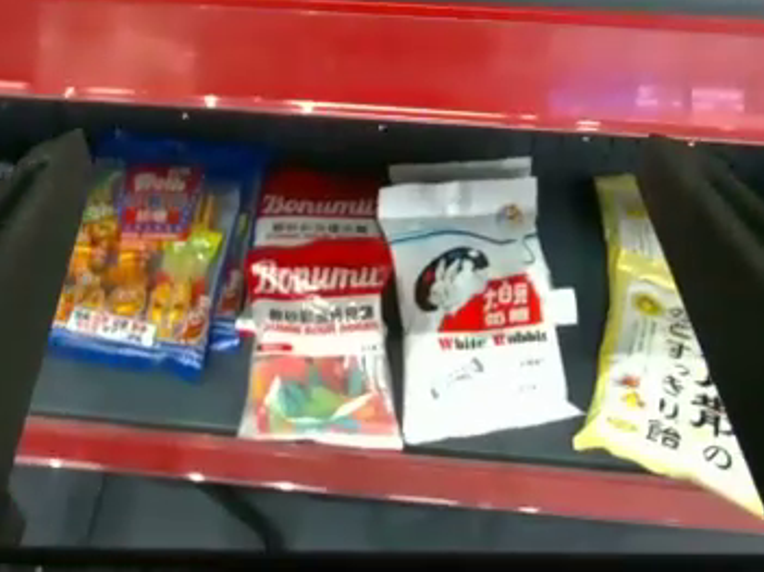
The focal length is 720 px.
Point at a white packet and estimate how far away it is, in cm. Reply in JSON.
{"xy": [479, 301], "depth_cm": 58.7}
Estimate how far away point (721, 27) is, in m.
0.229
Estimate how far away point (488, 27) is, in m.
0.234
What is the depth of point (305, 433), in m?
0.556
